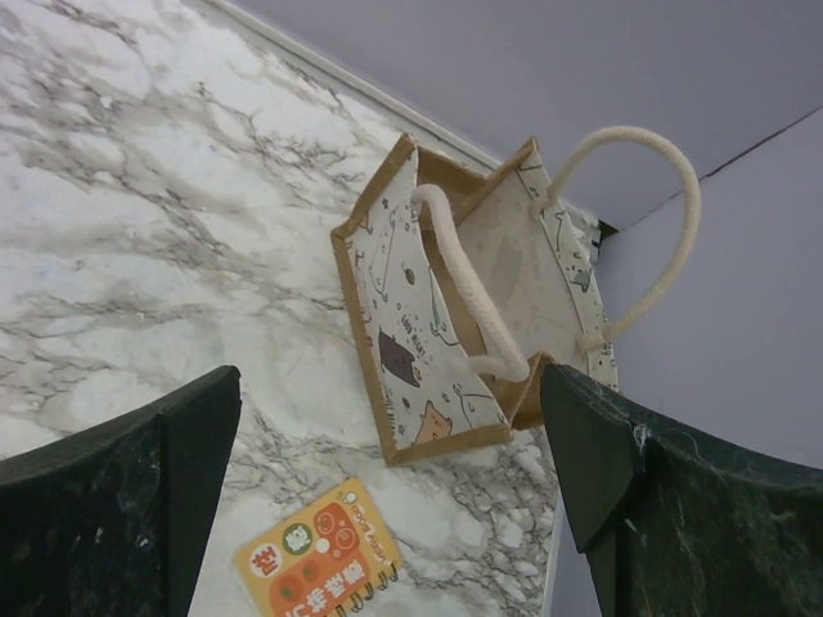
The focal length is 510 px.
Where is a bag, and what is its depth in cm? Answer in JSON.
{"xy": [470, 286], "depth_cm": 22.7}
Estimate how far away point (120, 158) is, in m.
0.41
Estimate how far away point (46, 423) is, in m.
0.34
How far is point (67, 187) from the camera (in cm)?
39.0
